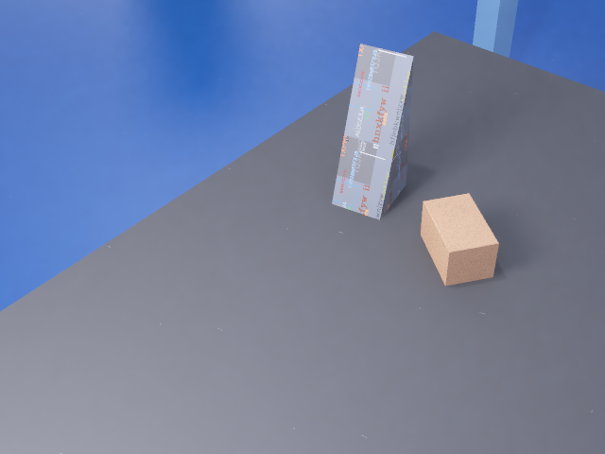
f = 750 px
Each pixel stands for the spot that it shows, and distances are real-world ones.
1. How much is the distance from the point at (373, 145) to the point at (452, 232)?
14.2 centimeters
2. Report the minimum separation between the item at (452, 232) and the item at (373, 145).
5.1 centimeters
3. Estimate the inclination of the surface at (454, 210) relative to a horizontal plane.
0°
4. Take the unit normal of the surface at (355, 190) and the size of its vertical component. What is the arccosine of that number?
67°
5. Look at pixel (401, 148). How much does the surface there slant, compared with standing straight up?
0°
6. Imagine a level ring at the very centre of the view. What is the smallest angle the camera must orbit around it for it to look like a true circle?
48°
